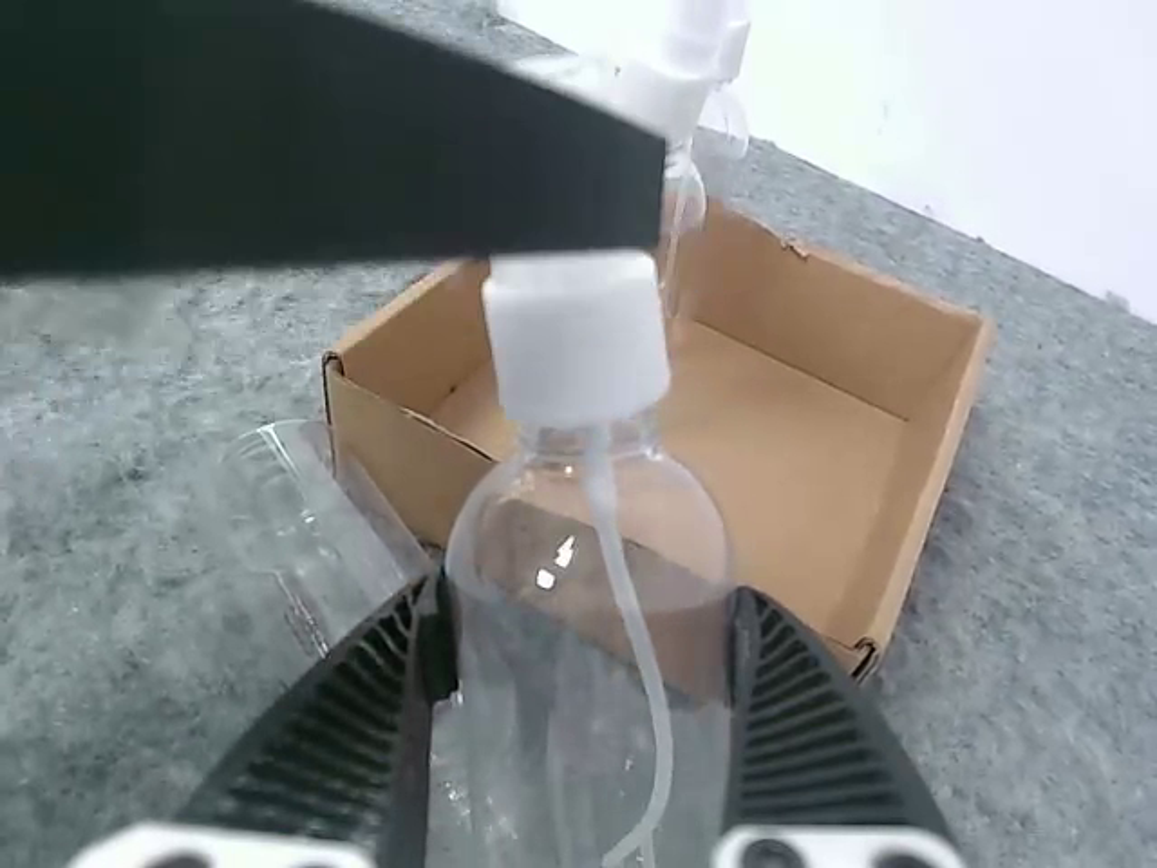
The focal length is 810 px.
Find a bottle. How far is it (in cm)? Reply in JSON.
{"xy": [588, 561], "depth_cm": 11.0}
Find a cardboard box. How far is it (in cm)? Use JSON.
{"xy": [818, 405], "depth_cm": 31.9}
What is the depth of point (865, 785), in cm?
8.5
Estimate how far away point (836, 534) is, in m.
0.281
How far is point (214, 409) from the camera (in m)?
0.265
